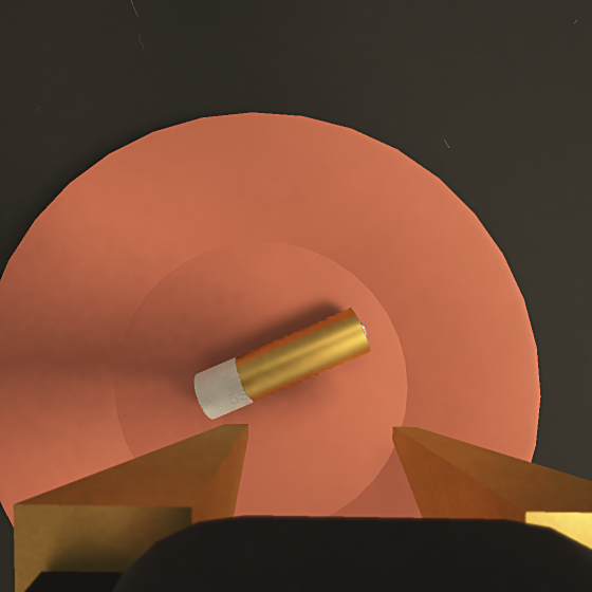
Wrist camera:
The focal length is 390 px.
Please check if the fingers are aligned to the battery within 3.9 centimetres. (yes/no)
Yes
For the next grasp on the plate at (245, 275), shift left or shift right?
Confirmed: left.
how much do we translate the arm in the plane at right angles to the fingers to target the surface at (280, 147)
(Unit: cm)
Roughly 1.3 centimetres to the left and 9.8 centimetres up.
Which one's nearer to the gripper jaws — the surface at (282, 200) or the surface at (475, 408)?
Nearer: the surface at (475, 408)
